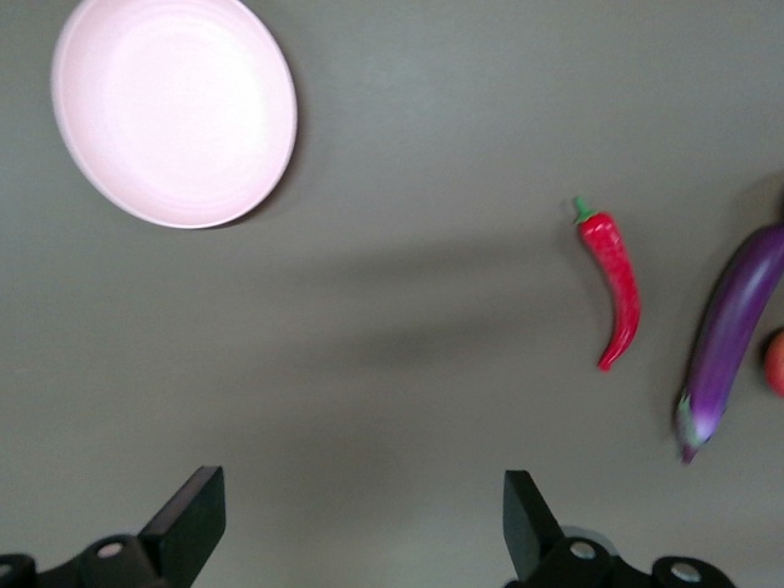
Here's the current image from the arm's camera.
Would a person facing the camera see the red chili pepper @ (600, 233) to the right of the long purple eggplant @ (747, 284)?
yes

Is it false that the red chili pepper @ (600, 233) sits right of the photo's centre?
no

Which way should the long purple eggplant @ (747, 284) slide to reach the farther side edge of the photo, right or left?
left

